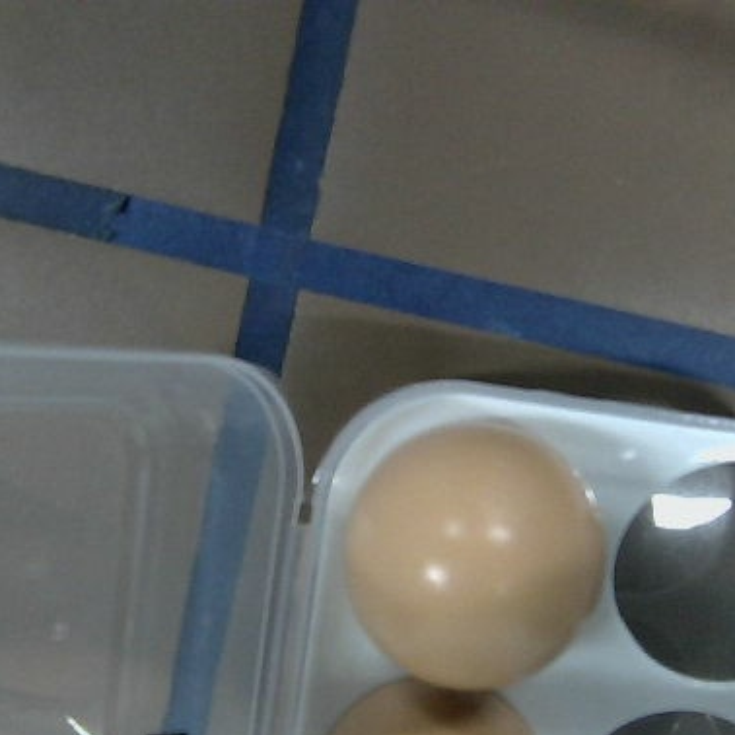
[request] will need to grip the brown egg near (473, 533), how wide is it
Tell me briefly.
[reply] Just about 3.9 centimetres.
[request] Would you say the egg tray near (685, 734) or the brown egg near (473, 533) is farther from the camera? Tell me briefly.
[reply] That's the egg tray.
